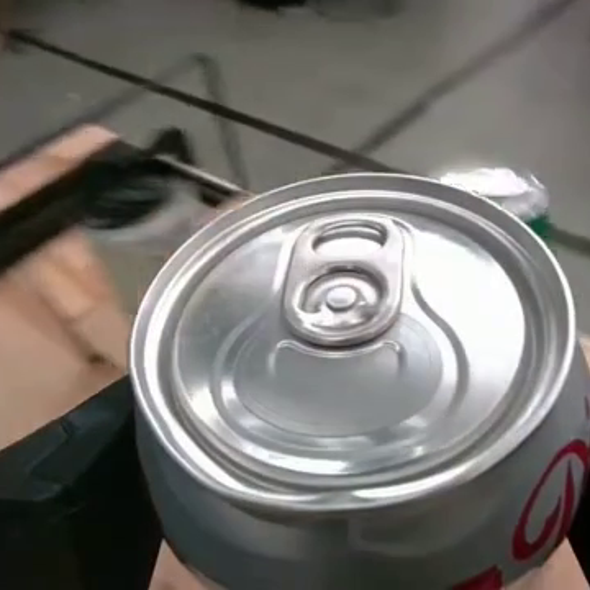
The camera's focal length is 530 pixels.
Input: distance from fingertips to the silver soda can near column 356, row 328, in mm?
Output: 39
